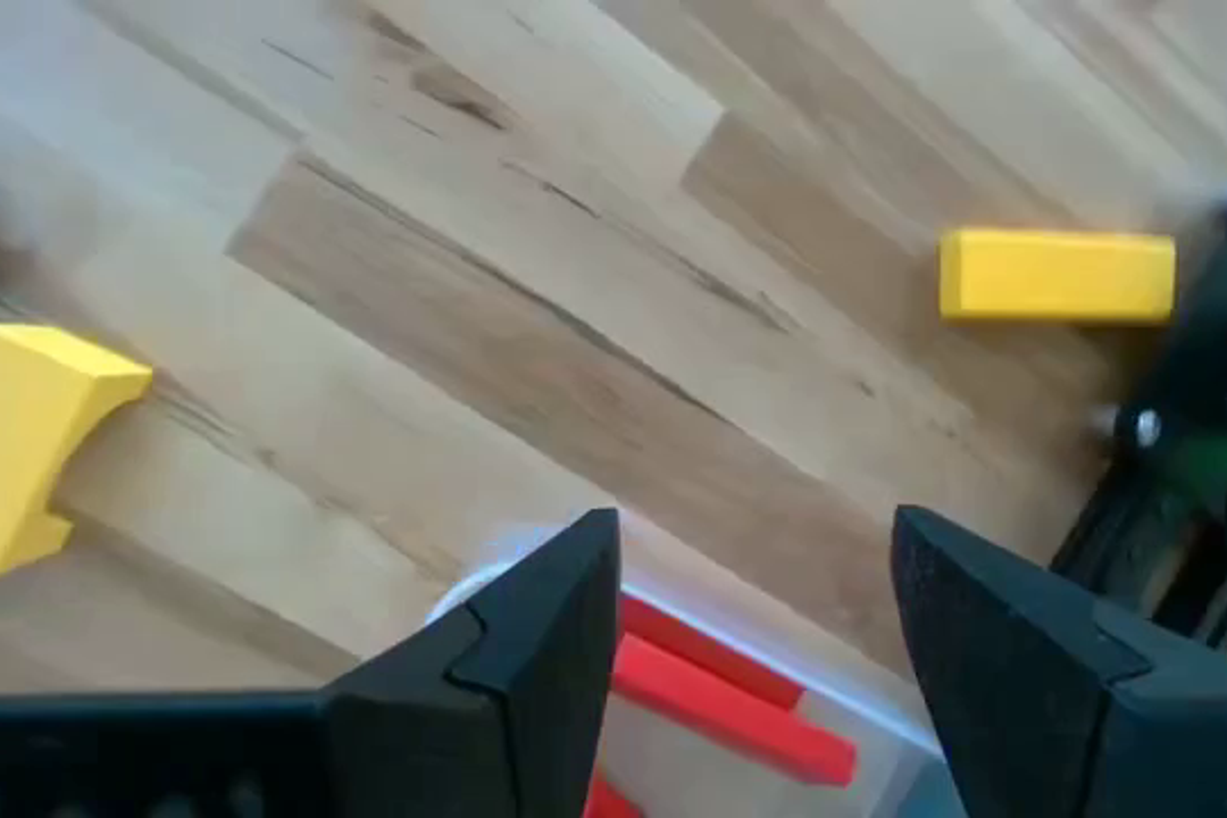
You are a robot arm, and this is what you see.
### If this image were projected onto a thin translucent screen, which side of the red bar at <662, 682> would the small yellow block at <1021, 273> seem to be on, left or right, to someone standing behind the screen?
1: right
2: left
2

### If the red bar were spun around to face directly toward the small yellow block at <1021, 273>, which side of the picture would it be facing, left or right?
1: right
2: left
1

